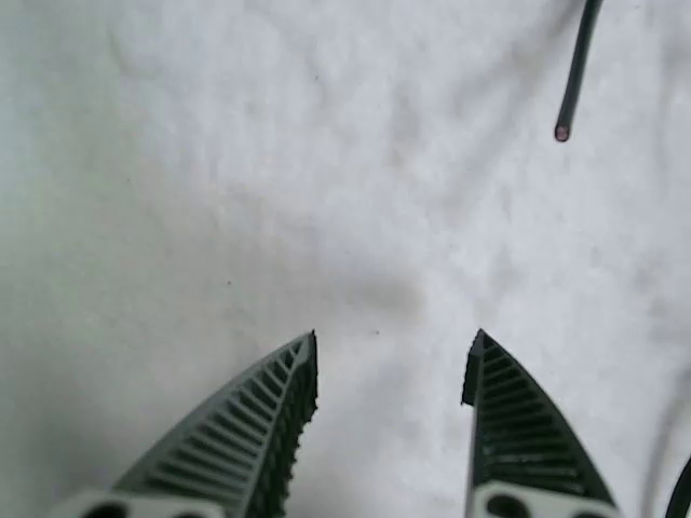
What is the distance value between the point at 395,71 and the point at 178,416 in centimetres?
11.4

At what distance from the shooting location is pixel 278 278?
13.5 cm

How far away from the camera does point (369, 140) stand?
4.97 inches

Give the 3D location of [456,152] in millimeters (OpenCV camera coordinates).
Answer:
(31, -25, 125)

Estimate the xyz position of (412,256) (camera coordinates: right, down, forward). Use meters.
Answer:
(0.021, 0.001, 0.130)

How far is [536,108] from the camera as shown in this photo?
12.1 cm

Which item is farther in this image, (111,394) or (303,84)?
(111,394)

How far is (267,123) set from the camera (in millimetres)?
128

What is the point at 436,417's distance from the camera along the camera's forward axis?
0.14 m

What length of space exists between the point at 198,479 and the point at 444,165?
90 millimetres

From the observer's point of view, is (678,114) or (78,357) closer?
(678,114)

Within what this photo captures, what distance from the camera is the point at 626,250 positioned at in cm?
12.5

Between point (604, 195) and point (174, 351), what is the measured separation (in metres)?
0.12

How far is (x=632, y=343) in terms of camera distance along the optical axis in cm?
13.0

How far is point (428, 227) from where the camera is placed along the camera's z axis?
12.9 cm

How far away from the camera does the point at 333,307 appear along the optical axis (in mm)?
135

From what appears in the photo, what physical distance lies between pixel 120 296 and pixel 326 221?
2.48 inches

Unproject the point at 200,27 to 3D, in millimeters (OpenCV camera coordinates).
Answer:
(-34, -57, 126)

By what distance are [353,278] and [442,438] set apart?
53 millimetres

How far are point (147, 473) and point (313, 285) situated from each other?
2.52 inches

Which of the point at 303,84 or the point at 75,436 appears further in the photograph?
the point at 75,436
